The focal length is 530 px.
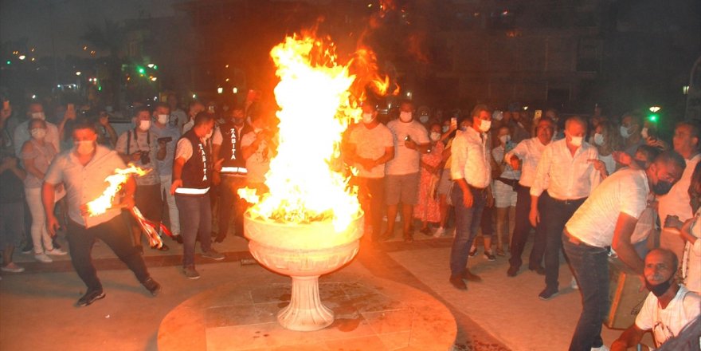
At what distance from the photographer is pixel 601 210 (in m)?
4.71

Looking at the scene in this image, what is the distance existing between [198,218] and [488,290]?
13.4 ft

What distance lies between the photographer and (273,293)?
6.03 m

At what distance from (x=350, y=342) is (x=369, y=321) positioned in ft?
1.50

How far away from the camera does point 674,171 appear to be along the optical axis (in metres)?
4.45

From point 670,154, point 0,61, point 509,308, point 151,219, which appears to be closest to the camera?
point 670,154

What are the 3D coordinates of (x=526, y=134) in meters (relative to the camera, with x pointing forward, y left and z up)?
(10.52, -3.51, 0.82)

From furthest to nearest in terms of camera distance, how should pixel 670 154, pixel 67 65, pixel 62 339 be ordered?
1. pixel 67 65
2. pixel 62 339
3. pixel 670 154

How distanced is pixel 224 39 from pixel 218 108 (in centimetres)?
1612

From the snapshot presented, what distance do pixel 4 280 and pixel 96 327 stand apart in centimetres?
235

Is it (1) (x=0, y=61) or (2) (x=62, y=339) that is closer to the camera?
(2) (x=62, y=339)

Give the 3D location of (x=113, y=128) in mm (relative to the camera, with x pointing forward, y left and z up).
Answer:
(11367, 5088, 1018)

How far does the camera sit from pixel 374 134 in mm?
9156

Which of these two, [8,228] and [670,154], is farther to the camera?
[8,228]

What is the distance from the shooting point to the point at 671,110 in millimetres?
30391

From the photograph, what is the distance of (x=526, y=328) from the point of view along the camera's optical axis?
5.88 m

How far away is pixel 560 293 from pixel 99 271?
6.35 metres

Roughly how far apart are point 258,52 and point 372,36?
6.77 metres

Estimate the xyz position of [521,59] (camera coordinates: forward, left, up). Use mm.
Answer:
(33250, -10730, 7279)

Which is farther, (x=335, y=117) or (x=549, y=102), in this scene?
(x=549, y=102)

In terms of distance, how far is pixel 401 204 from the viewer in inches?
436

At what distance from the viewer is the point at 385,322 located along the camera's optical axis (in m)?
5.29

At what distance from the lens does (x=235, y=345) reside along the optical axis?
481 centimetres
